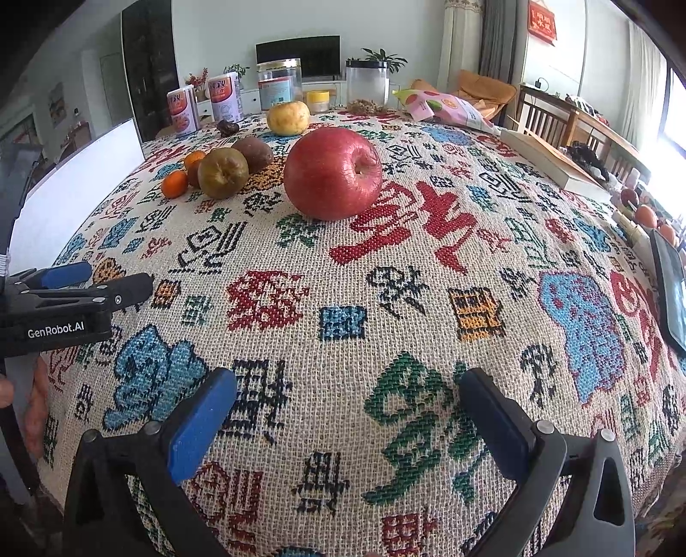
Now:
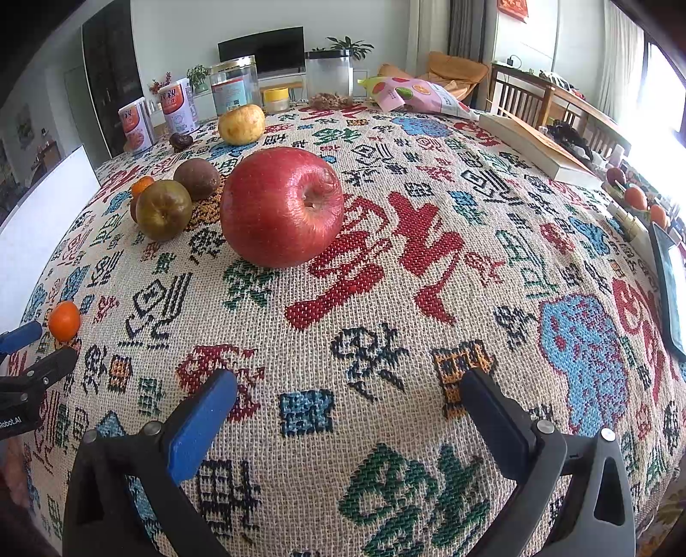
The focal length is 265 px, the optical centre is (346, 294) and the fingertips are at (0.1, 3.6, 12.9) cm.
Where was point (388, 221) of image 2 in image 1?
[415, 201]
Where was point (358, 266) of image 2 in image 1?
[390, 227]
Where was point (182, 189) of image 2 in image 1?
[242, 157]
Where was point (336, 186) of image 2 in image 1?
[378, 163]
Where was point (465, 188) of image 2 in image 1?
[481, 185]
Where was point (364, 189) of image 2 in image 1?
[396, 177]
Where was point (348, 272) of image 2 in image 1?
[382, 230]
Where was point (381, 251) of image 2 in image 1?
[409, 219]
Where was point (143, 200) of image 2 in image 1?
[207, 160]
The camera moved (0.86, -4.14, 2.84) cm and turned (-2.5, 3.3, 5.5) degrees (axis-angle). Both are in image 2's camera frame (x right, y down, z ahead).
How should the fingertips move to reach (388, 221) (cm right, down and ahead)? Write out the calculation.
In image 1: (415, 201)
Lens distortion: too large to triangulate
Estimated depth ~ 17.6 cm
Right of the camera ~ 2.9 cm
Down from the camera ~ -5.0 cm
Offset = (right, down, depth) - fingertips = (2.9, -5.0, 17.6) - (0.1, 3.6, 12.9) = (2.8, -8.6, 4.7) cm
If I closed now, would that point be between the fingertips? no
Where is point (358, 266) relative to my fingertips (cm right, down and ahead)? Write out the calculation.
In image 1: (390, 227)
Lens distortion: small
Corrected for the turn = (390, 227) rotated by (2.5, -3.3, -5.5) degrees = (368, 212)
Shift in y = 212 - 266 = -54 px
Pixels from centre = 212 - 294 = -82 px
Depth = (focal length * move down - pixels from centre * move ahead) / shift = (265 * (-4.14) - (-82) * 2.84) / (-54) = (-1097.1 - (-232.88)) / (-54) = -864.22 / (-54) = 16.0 cm
Right of the camera = (x - centre x) * depth / focal length = (358 - 346) * 16.0 / 265 = 0.7 cm
Down from the camera = (y - centre y) * depth / focal length = (266 - 294) * 16.0 / 265 = -1.7 cm
Offset = (right, down, depth) - fingertips = (0.7, -1.7, 16.0) - (0.1, 3.6, 12.9) = (0.6, -5.3, 3.1) cm
If I closed now, would that point be between the fingertips? no
